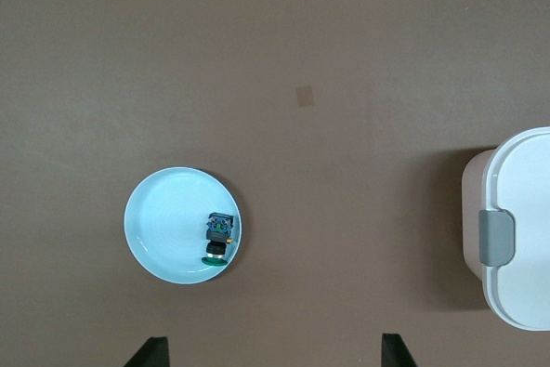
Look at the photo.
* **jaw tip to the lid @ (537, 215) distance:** 36.4 centimeters
